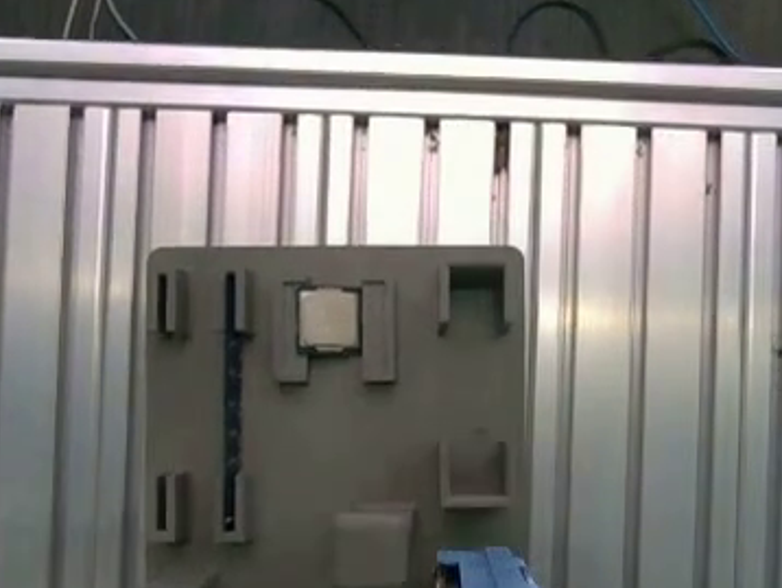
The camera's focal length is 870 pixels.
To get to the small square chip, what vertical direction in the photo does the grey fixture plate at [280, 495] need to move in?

Up

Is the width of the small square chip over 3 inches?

No

